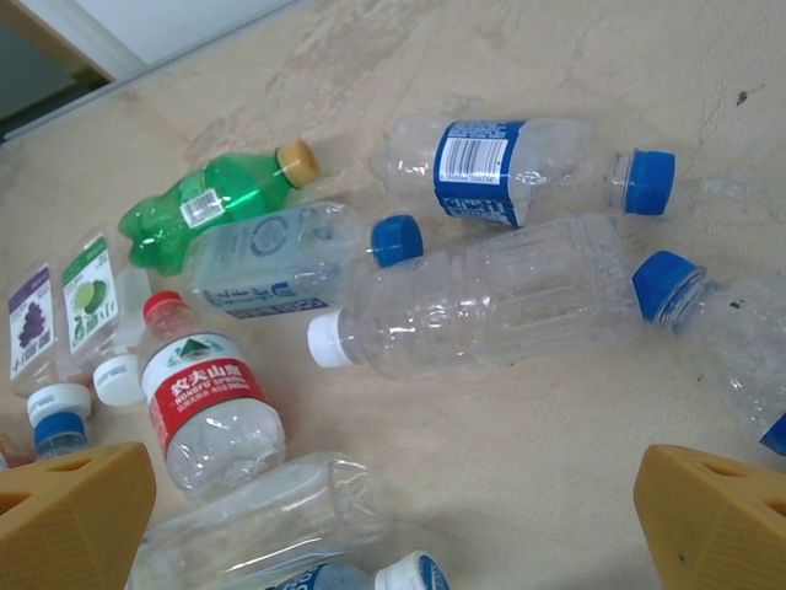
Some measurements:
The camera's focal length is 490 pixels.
In which direction and by how much should the end effector translate sideways to align with the yellow cap at (299,162)? Left: 0.067 meters.
Is the green bottle at (238,187) within a radius of 0.6 meters around the gripper fingertips? Return a boolean. True
Does aligning the hand with the white cap at (116,377) involve moving right? Return a boolean. False
Could you work out how far sideways the hand must move to line up with the blue-labelled bottle at (727,326)? Right: 0.122 meters.
